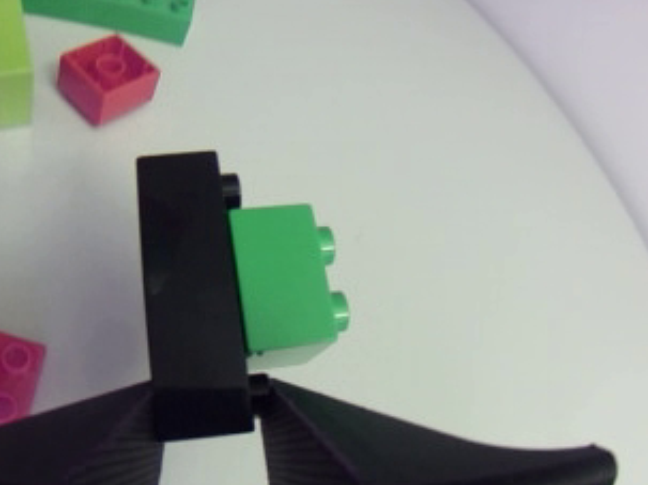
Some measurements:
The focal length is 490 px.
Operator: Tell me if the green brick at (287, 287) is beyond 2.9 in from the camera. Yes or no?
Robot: yes
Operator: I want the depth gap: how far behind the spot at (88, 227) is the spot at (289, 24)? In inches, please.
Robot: Behind the spot at (88, 227), at a greater camera distance, sits the spot at (289, 24), by 5.5 in.
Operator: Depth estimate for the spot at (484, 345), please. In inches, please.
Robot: The spot at (484, 345) lies at roughly 9.5 in from the camera.
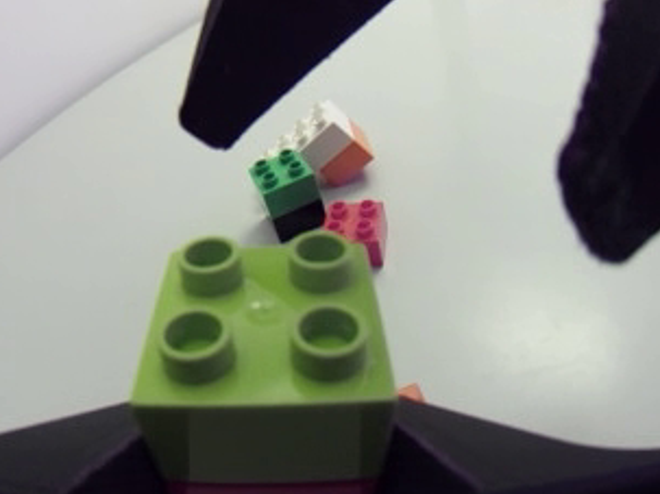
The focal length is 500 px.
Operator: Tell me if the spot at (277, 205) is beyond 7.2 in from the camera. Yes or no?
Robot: yes
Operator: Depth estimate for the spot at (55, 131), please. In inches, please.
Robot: The spot at (55, 131) lies at roughly 20.8 in from the camera.
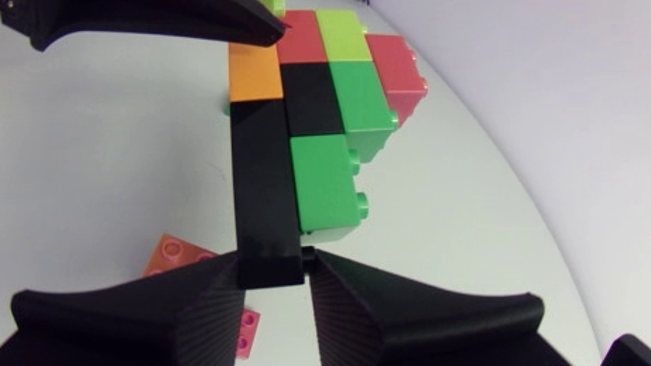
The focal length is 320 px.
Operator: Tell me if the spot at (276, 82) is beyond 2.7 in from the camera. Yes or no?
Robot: yes
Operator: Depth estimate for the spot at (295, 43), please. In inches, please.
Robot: The spot at (295, 43) lies at roughly 5.4 in from the camera.
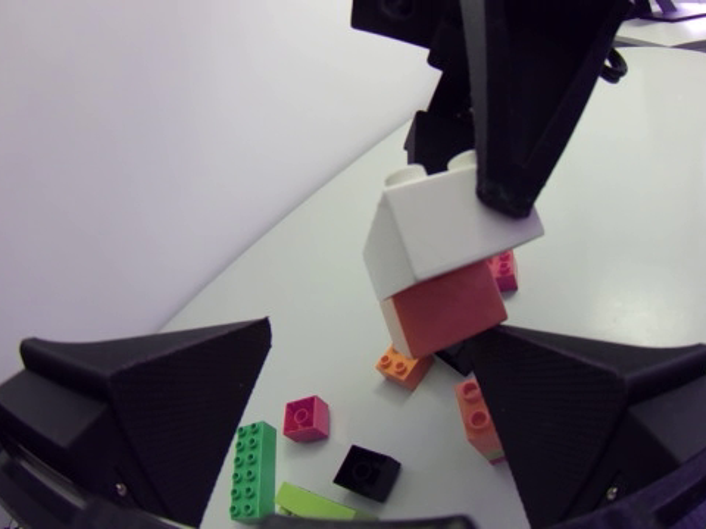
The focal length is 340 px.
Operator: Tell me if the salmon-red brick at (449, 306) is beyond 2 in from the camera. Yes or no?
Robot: yes
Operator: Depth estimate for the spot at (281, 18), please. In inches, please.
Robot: The spot at (281, 18) lies at roughly 22.6 in from the camera.
